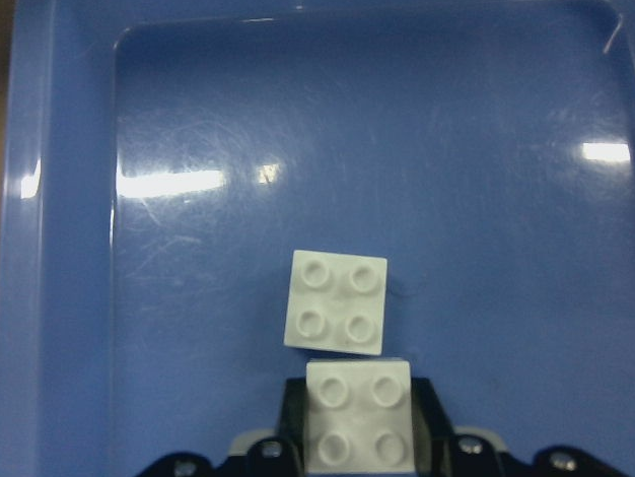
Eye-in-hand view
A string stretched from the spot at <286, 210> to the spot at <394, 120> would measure 5.7 centimetres.
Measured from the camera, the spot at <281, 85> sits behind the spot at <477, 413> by 2.7 centimetres.
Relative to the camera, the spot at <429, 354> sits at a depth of 17.0 centimetres.
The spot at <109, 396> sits 16.7 centimetres from the camera.
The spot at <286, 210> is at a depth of 18.2 centimetres.
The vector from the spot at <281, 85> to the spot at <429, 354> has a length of 12.0 centimetres.
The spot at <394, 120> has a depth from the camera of 19.0 centimetres.
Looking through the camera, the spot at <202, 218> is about 18.1 centimetres away.
